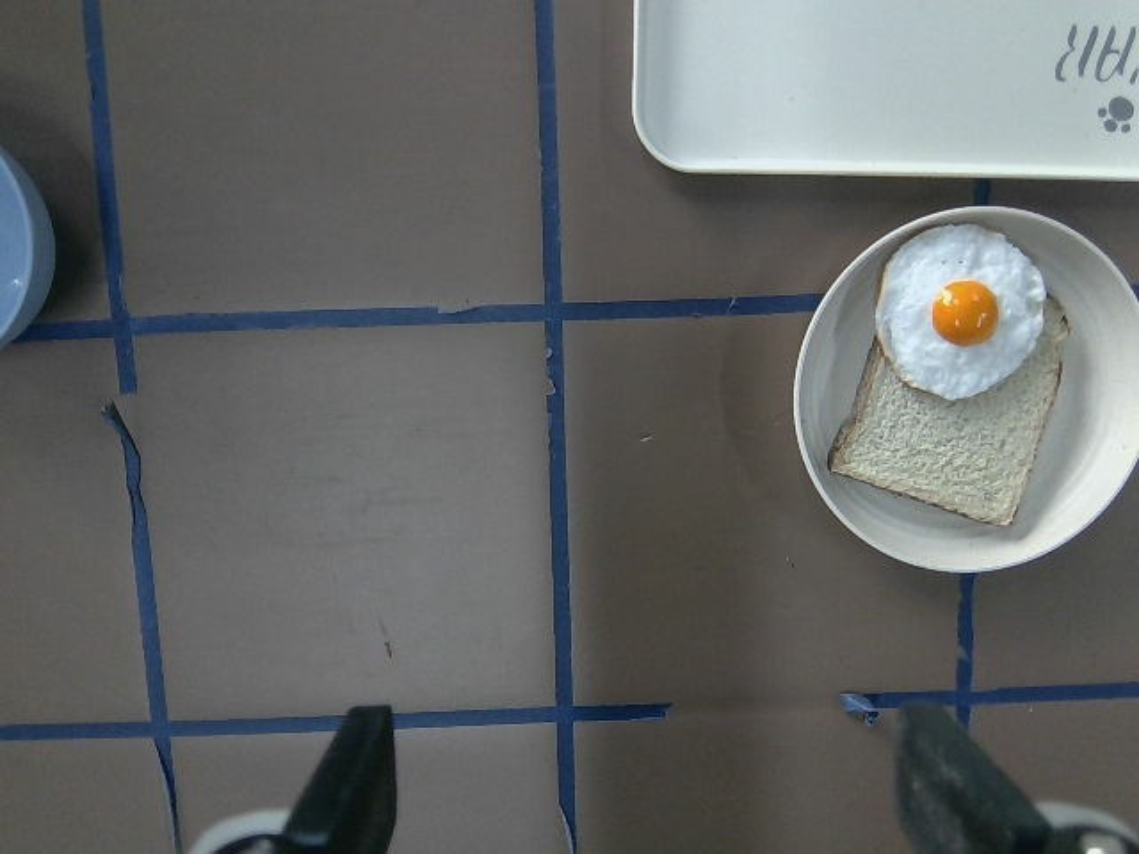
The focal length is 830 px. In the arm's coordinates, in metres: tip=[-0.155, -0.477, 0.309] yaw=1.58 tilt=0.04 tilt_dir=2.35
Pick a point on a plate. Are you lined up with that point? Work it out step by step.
Plate: pixel (1090, 445)
Where the gripper would land: (585, 482)
Offset right in the image ≈ 0.287 m
Offset up in the image ≈ 0.016 m
Image right, in the arm's axes = (cos(yaw), sin(yaw)) = (cos(1.58), sin(1.58)) = (-0.009, 1.000)
Image up, in the arm's axes = (-sin(yaw), cos(yaw)) = (-1.000, -0.009)
Move = offset right * image right + offset up * image up = 0.287 * (-0.009, 1.000) + 0.016 * (-1.000, -0.009) = (-0.019, 0.287) m
New position = tip + move = (-0.155, -0.477) + (-0.019, 0.287) = (-0.174, -0.190) m
Length of the move = sqrt((-0.019)^2 + 0.287^2) = 0.288 m
Lined up (within 0.02 m)? 0.288 >= 0.02, so no
